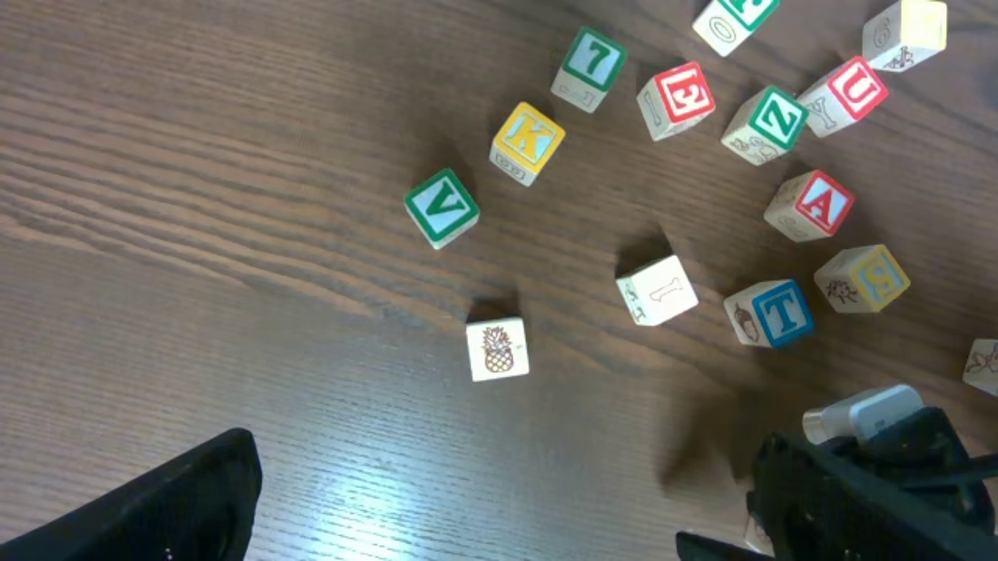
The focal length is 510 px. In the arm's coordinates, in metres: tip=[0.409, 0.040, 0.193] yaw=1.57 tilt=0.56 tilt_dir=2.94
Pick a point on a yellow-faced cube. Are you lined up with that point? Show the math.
Yellow-faced cube: at (527, 139)
Spot straight below the gripper: (457, 370)
Offset right in the image ≈ 0.034 m
Offset up in the image ≈ 0.127 m
Image right, in the arm's axes = (cos(yaw), sin(yaw)) = (cos(1.57), sin(1.57)) = (0.001, 1.000)
Image up, in the arm's axes = (-sin(yaw), cos(yaw)) = (-1.000, 0.001)
Move = offset right * image right + offset up * image up = 0.034 * (0.001, 1.000) + 0.127 * (-1.000, 0.001) = (-0.127, 0.034) m
New position = tip + move = (0.409, 0.040) + (-0.127, 0.034) = (0.282, 0.074) m
Distance to move = sqrt((-0.127)^2 + 0.034^2) = 0.131 m
Lined up (within 0.02 m)? 0.131 >= 0.02, so no
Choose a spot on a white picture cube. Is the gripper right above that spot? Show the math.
White picture cube: at (657, 289)
Spot straight below the gripper: (457, 370)
Offset right in the image ≈ 0.107 m
Offset up in the image ≈ 0.047 m
Image right, in the arm's axes = (cos(yaw), sin(yaw)) = (cos(1.57), sin(1.57)) = (0.001, 1.000)
Image up, in the arm's axes = (-sin(yaw), cos(yaw)) = (-1.000, 0.001)
Move = offset right * image right + offset up * image up = 0.107 * (0.001, 1.000) + 0.047 * (-1.000, 0.001) = (-0.047, 0.107) m
New position = tip + move = (0.409, 0.040) + (-0.047, 0.107) = (0.362, 0.147) m
Distance to move = sqrt((-0.047)^2 + 0.107^2) = 0.117 m
Lined up (within 0.02 m)? 0.117 >= 0.02, so no
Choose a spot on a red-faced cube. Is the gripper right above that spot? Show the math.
Red-faced cube: at (674, 98)
Spot straight below the gripper: (457, 370)
Offset right in the image ≈ 0.118 m
Offset up in the image ≈ 0.155 m
Image right, in the arm's axes = (cos(yaw), sin(yaw)) = (cos(1.57), sin(1.57)) = (0.001, 1.000)
Image up, in the arm's axes = (-sin(yaw), cos(yaw)) = (-1.000, 0.001)
Move = offset right * image right + offset up * image up = 0.118 * (0.001, 1.000) + 0.155 * (-1.000, 0.001) = (-0.155, 0.118) m
New position = tip + move = (0.409, 0.040) + (-0.155, 0.118) = (0.254, 0.158) m
Distance to move = sqrt((-0.155)^2 + 0.118^2) = 0.195 m
Lined up (within 0.02 m)? 0.195 >= 0.02, so no
